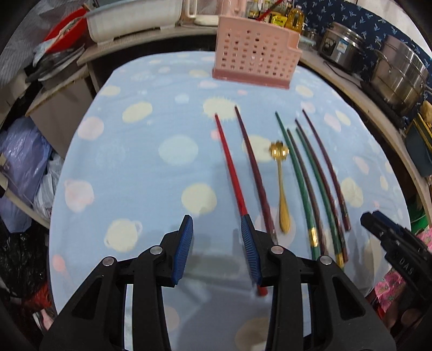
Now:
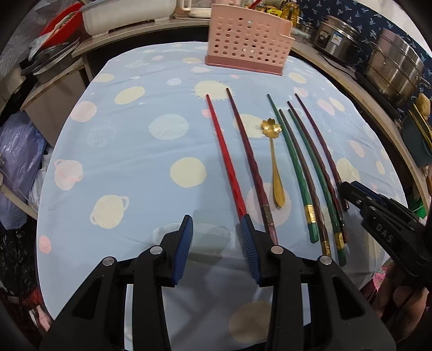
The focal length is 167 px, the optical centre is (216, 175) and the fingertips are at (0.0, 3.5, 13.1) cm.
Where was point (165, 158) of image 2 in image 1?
[176, 183]
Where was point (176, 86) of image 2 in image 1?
[184, 104]
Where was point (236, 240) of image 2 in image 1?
[244, 265]
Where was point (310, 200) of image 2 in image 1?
[314, 223]
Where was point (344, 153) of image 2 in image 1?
[348, 172]
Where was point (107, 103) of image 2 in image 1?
[115, 120]
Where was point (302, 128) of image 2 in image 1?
[309, 147]
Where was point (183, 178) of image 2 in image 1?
[194, 206]
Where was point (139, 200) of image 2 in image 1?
[151, 224]
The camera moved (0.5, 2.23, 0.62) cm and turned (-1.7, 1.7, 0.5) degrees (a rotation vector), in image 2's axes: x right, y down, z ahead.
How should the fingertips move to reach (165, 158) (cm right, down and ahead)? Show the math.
In image 1: (176, 183)
Lens distortion: too large to triangulate
Estimated depth ≈ 16.9 cm
Right of the camera ≈ -5.3 cm
Down from the camera ≈ -1.8 cm
Offset = (right, down, depth) - fingertips = (-5.3, -1.8, 16.9) - (0.0, 3.5, 13.1) = (-5.3, -5.3, 3.8) cm
Between the fingers? no
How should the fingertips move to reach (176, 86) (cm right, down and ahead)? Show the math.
In image 1: (184, 104)
Lens distortion: too large to triangulate
Estimated depth ≈ 24.2 cm
Right of the camera ≈ -6.6 cm
Down from the camera ≈ -14.6 cm
Offset = (right, down, depth) - fingertips = (-6.6, -14.6, 24.2) - (0.0, 3.5, 13.1) = (-6.6, -18.1, 11.1) cm
Between the fingers? no
